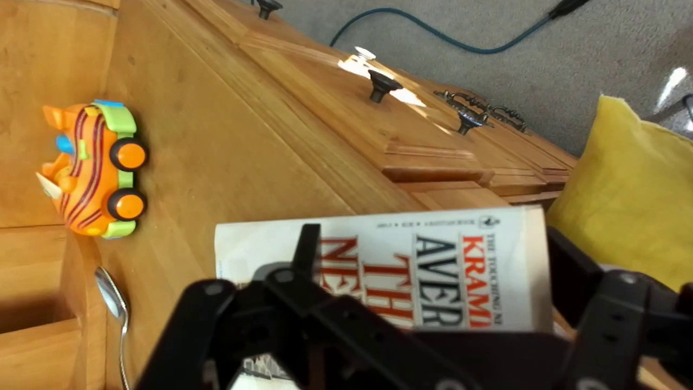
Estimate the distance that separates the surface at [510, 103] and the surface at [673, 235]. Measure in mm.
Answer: ~630 millimetres.
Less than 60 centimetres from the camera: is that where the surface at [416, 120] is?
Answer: Yes.
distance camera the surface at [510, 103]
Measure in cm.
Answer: ~88.2 centimetres.
